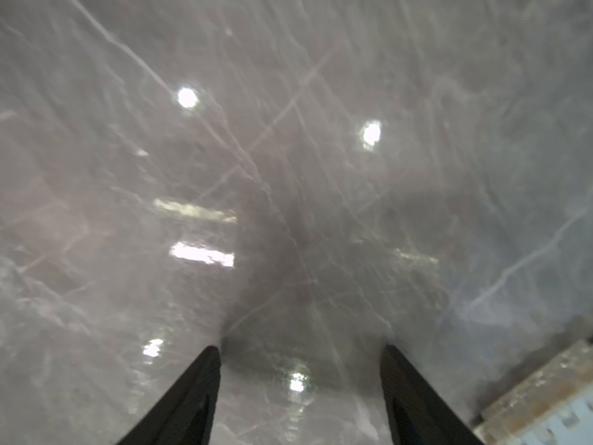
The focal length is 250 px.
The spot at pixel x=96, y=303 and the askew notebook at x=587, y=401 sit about 18 cm from each other.
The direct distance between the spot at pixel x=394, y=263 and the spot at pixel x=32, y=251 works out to 14 cm.
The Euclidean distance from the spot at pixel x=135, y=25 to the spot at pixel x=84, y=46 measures 2 cm.
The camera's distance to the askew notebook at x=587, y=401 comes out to 9 cm.
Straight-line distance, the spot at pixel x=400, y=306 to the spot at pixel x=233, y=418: 8 cm.
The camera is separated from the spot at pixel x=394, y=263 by 9 cm.
